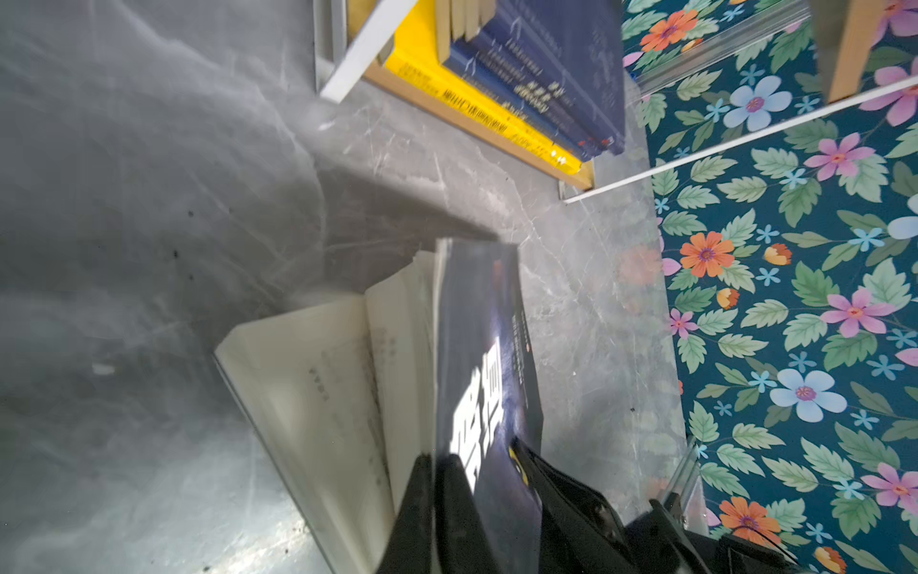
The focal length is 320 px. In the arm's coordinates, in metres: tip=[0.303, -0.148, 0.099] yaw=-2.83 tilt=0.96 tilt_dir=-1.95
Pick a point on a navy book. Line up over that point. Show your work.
Navy book: pixel (562, 38)
Where the gripper would land: (325, 429)
Gap right in the image ≈ 0.093 m
Gap up in the image ≈ 0.210 m
Image right, in the arm's axes = (cos(yaw), sin(yaw)) = (cos(-2.83), sin(-2.83)) = (-0.952, -0.307)
Image up, in the arm's axes = (-sin(yaw), cos(yaw)) = (0.307, -0.952)
Move = gap right * image right + gap up * image up = 0.093 * (-0.952, -0.307) + 0.210 * (0.307, -0.952) = (-0.024, -0.228) m
New position = tip + move = (0.303, -0.148) + (-0.024, -0.228) = (0.279, -0.376) m
Length of the move = sqrt((-0.024)^2 + (-0.228)^2) = 0.229 m
Lined up before moving (within 0.02 m)? 0.229 >= 0.02, so no
